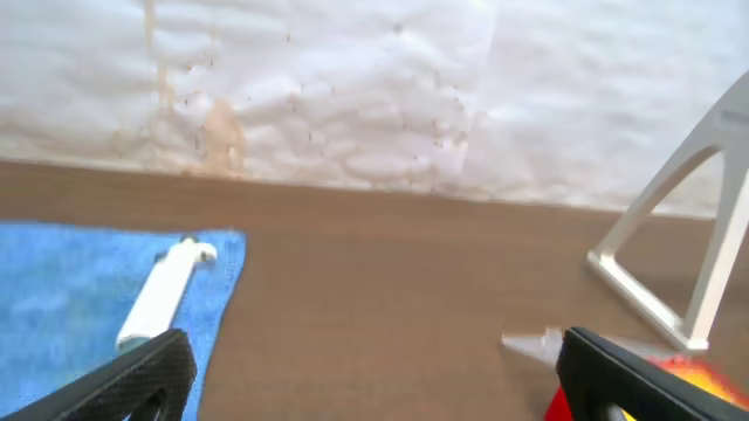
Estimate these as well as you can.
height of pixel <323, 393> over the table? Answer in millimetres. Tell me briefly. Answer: Its height is 0 millimeters.
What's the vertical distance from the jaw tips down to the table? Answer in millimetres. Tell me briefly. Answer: I'd estimate 184 millimeters.
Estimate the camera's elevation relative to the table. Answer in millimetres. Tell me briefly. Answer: It's 259 millimeters up.
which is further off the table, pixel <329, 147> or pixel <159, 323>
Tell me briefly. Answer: Pixel <329, 147> is higher.
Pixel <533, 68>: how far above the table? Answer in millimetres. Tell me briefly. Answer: It's 223 millimeters up.
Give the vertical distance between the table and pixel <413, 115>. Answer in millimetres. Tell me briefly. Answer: It's 129 millimeters up.
